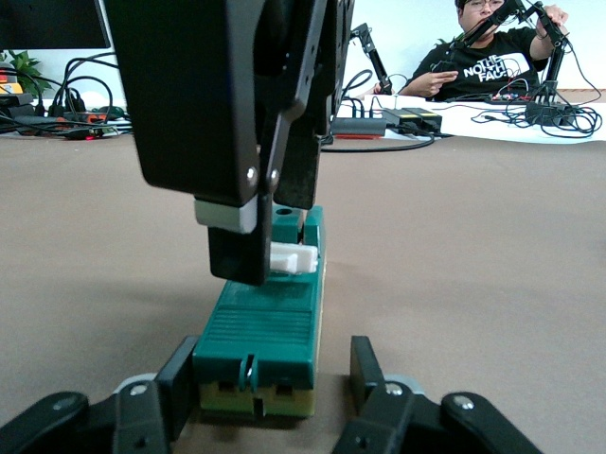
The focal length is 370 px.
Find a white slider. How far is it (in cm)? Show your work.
Position in the image: (294, 259)
Opposite edges: (292, 274), (295, 244)
Apparent span = sqrt((295 - 292)^2 + (274 - 244)^2) = 30 px
Real span ≈ 1.2 cm
Depth = focal length * real span / apparent span = 370 * 1.2 / 30 = 14.8 cm
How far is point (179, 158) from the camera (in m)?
0.10
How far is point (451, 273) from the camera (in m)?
0.23
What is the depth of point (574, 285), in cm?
21.4
